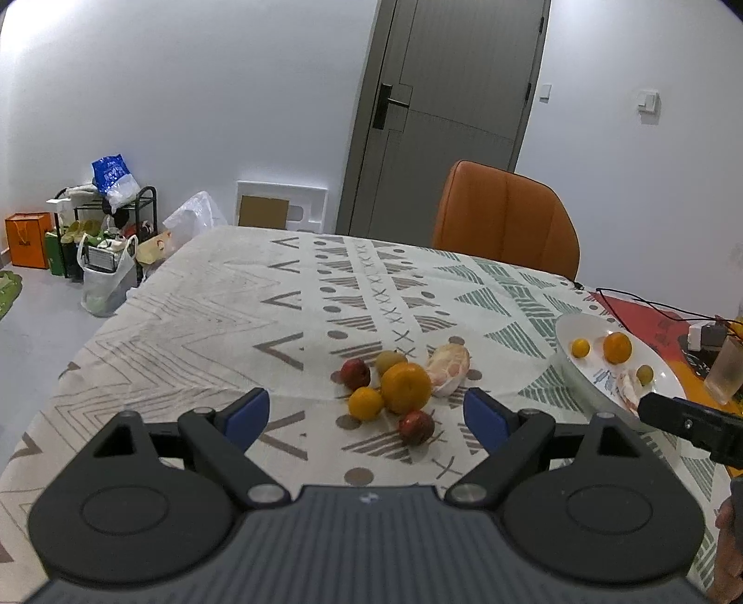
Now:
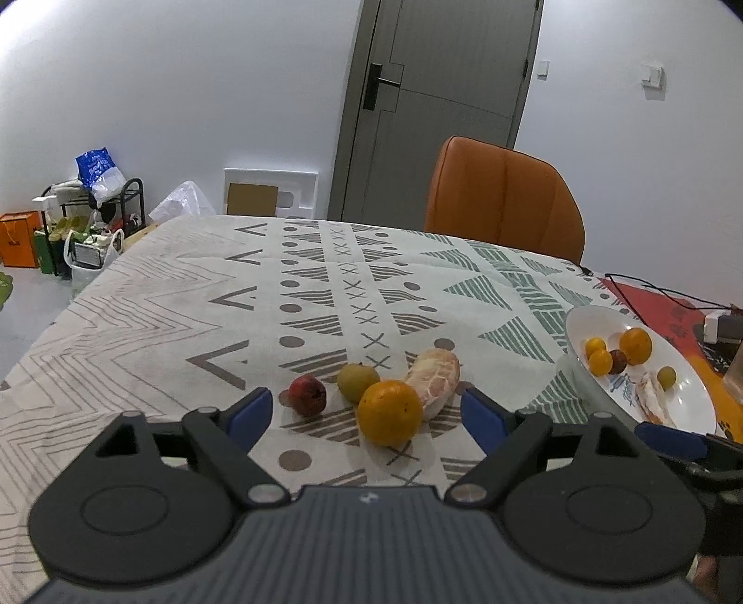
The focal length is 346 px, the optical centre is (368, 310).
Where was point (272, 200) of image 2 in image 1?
[283, 213]
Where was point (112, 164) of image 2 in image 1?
[126, 171]
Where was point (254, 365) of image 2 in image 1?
[310, 352]
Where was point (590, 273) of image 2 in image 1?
[581, 287]
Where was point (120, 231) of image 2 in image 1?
[134, 237]
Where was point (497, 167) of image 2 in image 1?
[500, 190]
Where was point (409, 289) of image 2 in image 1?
[426, 297]
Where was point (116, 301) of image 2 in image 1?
[175, 298]
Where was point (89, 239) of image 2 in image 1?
[103, 244]
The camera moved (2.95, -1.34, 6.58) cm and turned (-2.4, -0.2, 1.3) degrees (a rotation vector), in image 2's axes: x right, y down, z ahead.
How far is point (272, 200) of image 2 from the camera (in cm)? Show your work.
Match in image 1: (283, 213)
Lens distortion: too large to triangulate
Estimated depth ~ 153.6 cm
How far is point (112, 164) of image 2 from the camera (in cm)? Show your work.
Match in image 1: (126, 171)
Lens distortion: too large to triangulate
Estimated depth ~ 128.9 cm
